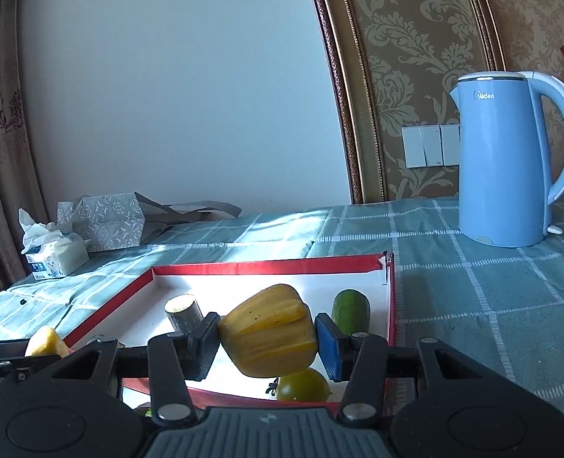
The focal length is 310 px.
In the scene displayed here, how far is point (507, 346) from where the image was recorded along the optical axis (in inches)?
7.67

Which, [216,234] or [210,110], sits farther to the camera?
[210,110]

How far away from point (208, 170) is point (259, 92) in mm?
259

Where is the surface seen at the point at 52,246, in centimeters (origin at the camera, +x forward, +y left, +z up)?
(52.5, 47.2, -3.1)

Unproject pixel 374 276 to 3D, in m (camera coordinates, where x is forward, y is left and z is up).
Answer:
(0.321, -0.097, -0.049)

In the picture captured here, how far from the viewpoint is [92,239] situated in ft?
2.063

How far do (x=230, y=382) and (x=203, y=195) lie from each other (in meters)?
0.705

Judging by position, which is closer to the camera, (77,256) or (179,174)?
(77,256)

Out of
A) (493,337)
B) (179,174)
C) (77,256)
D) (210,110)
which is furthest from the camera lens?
(179,174)

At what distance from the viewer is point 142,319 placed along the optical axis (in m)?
0.338

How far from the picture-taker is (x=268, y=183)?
31.69 inches

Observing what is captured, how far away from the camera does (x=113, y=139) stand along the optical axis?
0.905 meters

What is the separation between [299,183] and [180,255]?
366 mm

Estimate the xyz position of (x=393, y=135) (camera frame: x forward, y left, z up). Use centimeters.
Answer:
(62.9, -23.9, 20.3)

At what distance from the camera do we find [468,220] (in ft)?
1.294

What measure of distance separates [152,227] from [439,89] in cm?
69.0

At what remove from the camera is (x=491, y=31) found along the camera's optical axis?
479 mm

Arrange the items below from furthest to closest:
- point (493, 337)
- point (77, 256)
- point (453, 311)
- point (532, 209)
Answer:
point (77, 256)
point (532, 209)
point (453, 311)
point (493, 337)

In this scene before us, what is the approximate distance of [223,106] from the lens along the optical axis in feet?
2.536

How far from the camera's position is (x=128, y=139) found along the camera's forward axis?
35.02 inches

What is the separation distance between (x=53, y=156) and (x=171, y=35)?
707mm

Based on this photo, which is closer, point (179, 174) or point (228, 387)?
point (228, 387)

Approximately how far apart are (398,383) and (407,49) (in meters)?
0.644
